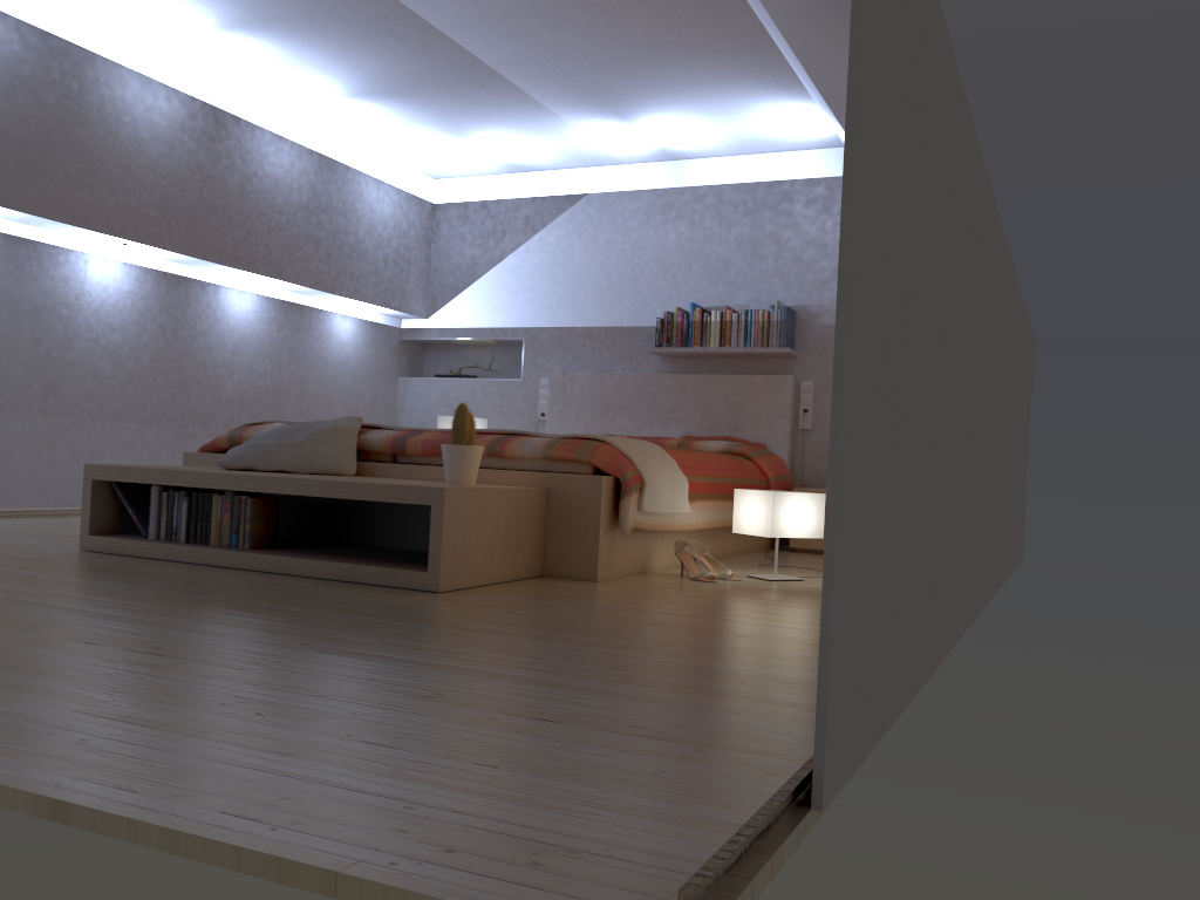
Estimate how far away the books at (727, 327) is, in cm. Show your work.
Endpoints: (728, 306), (726, 347)
True size ~ 25.2 cm
Apparent size = sqrt((728 - 726)**2 + (347 - 306)**2) = 41 px
Focal length ~ 1040 px
Distance from the camera = focal length * true size / apparent size = 1040 * 25.2 / 41 = 639.2 cm
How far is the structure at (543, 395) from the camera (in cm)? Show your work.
Endpoints: (544, 376), (541, 420)
True size ~ 30.2 cm
Apparent size = sqrt((544 - 541)**2 + (420 - 376)**2) = 44 px
Distance from the camera = focal length * true size / apparent size = 1040 * 30.2 / 44 = 713.8 cm
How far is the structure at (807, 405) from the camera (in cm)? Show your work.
Endpoints: (806, 381), (804, 430)
True size ~ 29.8 cm
Apparent size = sqrt((806 - 804)**2 + (430 - 381)**2) = 49 px
Distance from the camera = focal length * true size / apparent size = 1040 * 29.8 / 49 = 632.5 cm
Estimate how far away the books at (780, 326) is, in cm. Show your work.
Endpoints: (781, 303), (779, 348)
True size ~ 27.1 cm
Apparent size = sqrt((781 - 779)**2 + (348 - 303)**2) = 45 px
Distance from the camera = focal length * true size / apparent size = 1040 * 27.1 / 45 = 626.3 cm
